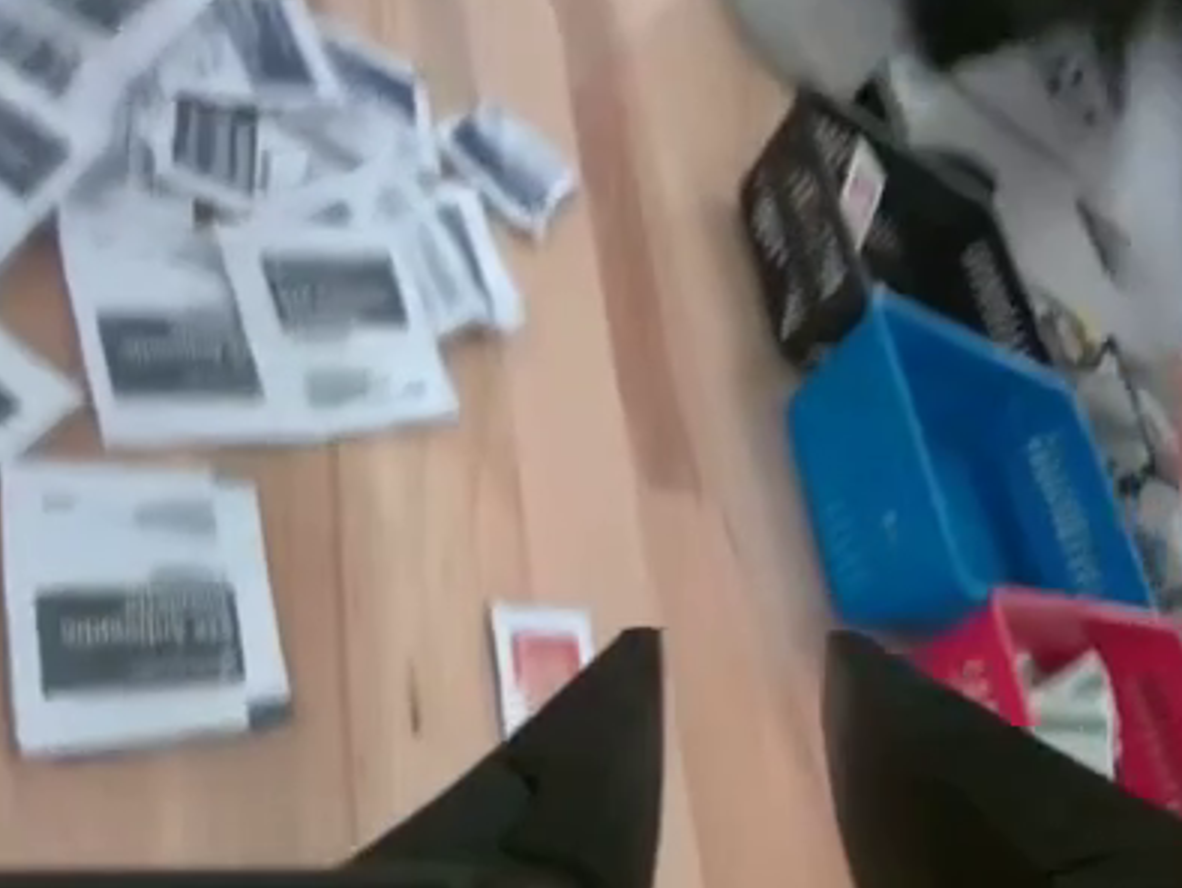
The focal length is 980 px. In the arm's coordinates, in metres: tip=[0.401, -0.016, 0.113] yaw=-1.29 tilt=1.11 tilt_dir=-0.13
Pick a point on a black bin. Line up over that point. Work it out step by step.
Black bin: pixel (928, 253)
Spot straight below the gripper: (294, 876)
Error right in the picture ≈ 0.248 m
Error up in the picture ≈ 0.339 m
Picture right, in the arm's axes = (cos(yaw), sin(yaw)) = (cos(-1.29), sin(-1.29)) = (0.277, -0.961)
Picture up, in the arm's axes = (-sin(yaw), cos(yaw)) = (0.961, 0.277)
Move = error right * picture right + error up * picture up = 0.248 * (0.277, -0.961) + 0.339 * (0.961, 0.277) = (0.394, -0.144) m
Goal = tip + move = (0.401, -0.016) + (0.394, -0.144) = (0.795, -0.160) m
Distance to move = sqrt(0.394^2 + (-0.144)^2) = 0.419 m
Already lined up (within 0.02 m)? 0.419 >= 0.02, so no
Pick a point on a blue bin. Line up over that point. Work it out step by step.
Blue bin: pixel (1015, 493)
Spot straight below the gripper: (294, 876)
Error right in the picture ≈ 0.284 m
Error up in the picture ≈ 0.208 m
Picture right, in the arm's axes = (cos(yaw), sin(yaw)) = (cos(-1.29), sin(-1.29)) = (0.277, -0.961)
Picture up, in the arm's axes = (-sin(yaw), cos(yaw)) = (0.961, 0.277)
Move = error right * picture right + error up * picture up = 0.284 * (0.277, -0.961) + 0.208 * (0.961, 0.277) = (0.279, -0.215) m
Goal = tip + move = (0.401, -0.016) + (0.279, -0.215) = (0.680, -0.231) m
Distance to move = sqrt(0.279^2 + (-0.215)^2) = 0.352 m
Already lined up (within 0.02 m)? 0.352 >= 0.02, so no
